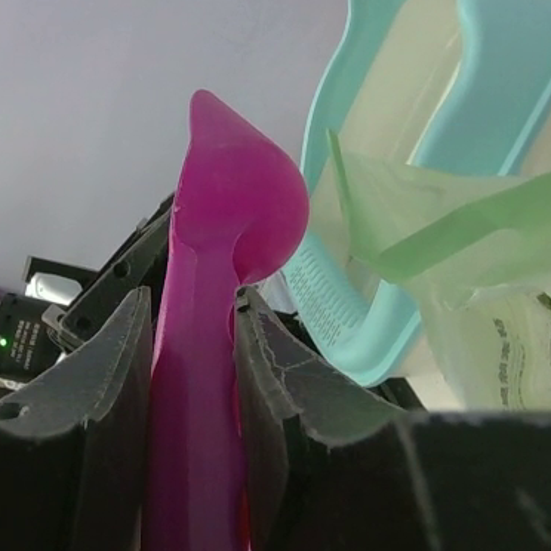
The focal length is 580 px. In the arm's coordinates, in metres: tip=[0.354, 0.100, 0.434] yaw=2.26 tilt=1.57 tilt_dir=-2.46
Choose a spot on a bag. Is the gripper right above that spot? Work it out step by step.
Bag: at (544, 314)
Spot straight below the gripper: (195, 299)
Error right in the picture ~ -0.095 m, after correcting for the viewing angle (in raw pixels, the point is right of the landing spot)
Error up in the picture ~ 0.122 m, after correcting for the viewing angle (in raw pixels, the point is below the landing spot)
Picture right, in the arm's axes = (cos(yaw), sin(yaw)) = (cos(2.26), sin(2.26)) = (-0.636, 0.772)
Picture up, in the arm's axes = (-sin(yaw), cos(yaw)) = (-0.772, -0.636)
Move = error right * picture right + error up * picture up = -0.095 * (-0.636, 0.772) + 0.122 * (-0.772, -0.636) = (-0.034, -0.151) m
New position = tip + move = (0.354, 0.100) + (-0.034, -0.151) = (0.320, -0.051) m
Length of the move = sqrt((-0.034)**2 + (-0.151)**2) = 0.155 m
Lined up (within 0.02 m)? 0.155 >= 0.02, so no
